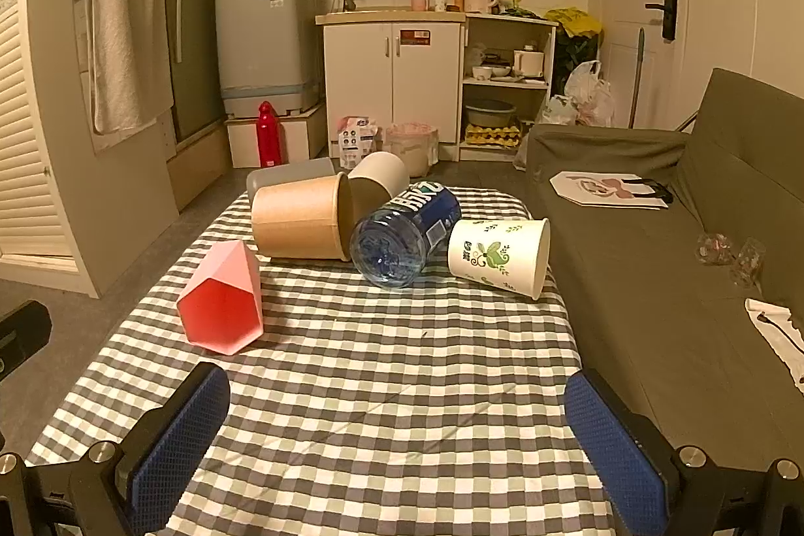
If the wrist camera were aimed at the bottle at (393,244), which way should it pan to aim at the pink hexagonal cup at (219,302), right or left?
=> left
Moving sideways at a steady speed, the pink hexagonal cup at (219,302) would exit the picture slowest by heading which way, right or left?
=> right
